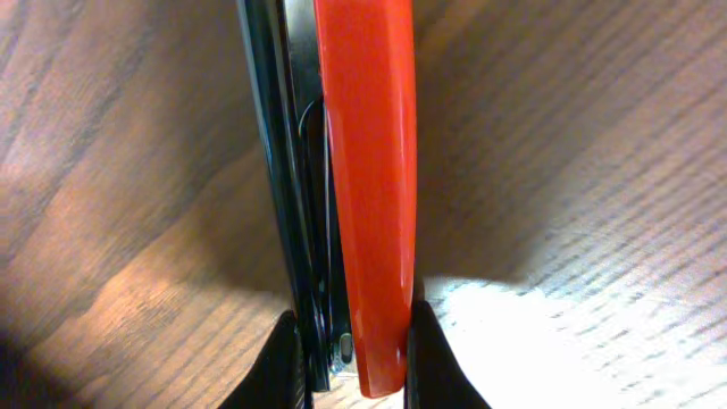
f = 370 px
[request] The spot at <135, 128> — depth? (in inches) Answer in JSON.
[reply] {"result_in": 3.7}
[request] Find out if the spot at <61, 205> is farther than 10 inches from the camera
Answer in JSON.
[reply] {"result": false}
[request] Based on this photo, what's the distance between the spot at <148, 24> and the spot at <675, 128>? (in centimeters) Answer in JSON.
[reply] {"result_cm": 12.0}
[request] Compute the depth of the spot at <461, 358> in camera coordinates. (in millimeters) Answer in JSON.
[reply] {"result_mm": 101}
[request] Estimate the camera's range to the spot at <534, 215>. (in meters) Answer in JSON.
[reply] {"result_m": 0.086}
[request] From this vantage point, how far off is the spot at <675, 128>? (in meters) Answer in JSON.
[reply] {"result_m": 0.077}
